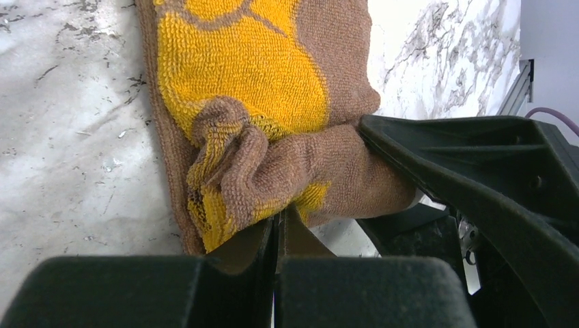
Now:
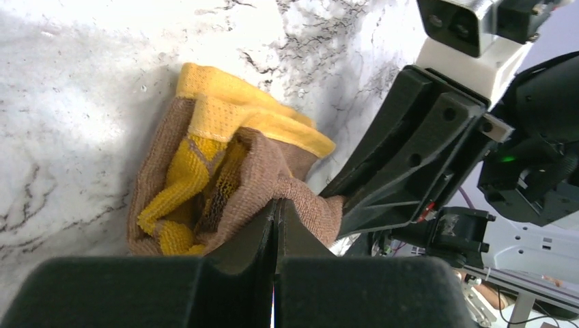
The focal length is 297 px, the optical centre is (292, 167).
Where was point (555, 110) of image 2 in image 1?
moved
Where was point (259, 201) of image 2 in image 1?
moved
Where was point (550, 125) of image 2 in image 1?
moved
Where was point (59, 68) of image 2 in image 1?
out of view
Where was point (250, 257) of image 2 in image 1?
on the gripper
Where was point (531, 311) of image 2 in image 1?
out of view
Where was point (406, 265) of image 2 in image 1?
on the gripper
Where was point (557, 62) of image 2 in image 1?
moved
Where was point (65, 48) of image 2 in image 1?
out of view
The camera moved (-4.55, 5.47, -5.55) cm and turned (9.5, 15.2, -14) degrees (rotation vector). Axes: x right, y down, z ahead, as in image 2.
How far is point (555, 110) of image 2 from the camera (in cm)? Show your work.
Match in image 1: it moved, so can't triangulate
Depth ≈ 19.9 cm
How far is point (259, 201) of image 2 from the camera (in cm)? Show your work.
Match in image 1: it moved, so can't triangulate
Depth ≈ 12.6 cm
